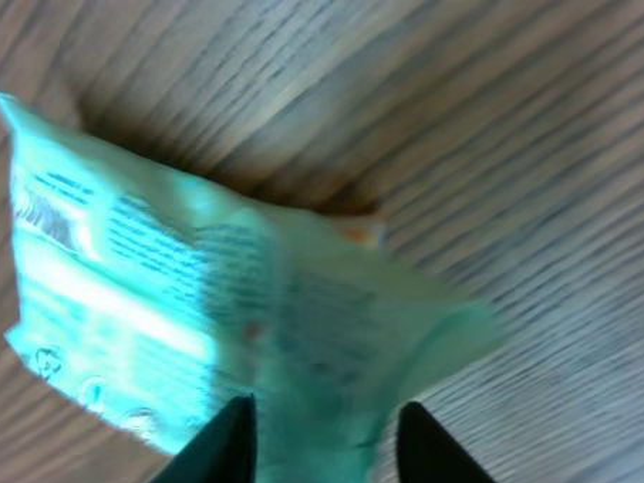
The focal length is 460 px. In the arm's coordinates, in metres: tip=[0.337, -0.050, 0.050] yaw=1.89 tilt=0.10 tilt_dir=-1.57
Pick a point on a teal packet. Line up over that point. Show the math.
Teal packet: pixel (205, 297)
Spot straight below the gripper: (346, 290)
Offset right in the picture ≈ -0.030 m
Offset up in the picture ≈ 0.016 m
Picture right, in the arm's axes = (cos(yaw), sin(yaw)) = (cos(1.89), sin(1.89)) = (-0.314, 0.949)
Picture up, in the arm's axes = (-sin(yaw), cos(yaw)) = (-0.949, -0.314)
Move = offset right × picture right + offset up × picture up = -0.030 × (-0.314, 0.949) + 0.016 × (-0.949, -0.314) = (-0.006, -0.033) m
Goal = tip + move = (0.337, -0.050) + (-0.006, -0.033) = (0.331, -0.083) m
Length of the move = √((-0.006)² + (-0.033)²) = 0.034 m
Already lined up (within 0.02 m)? 0.034 ≥ 0.02, so no
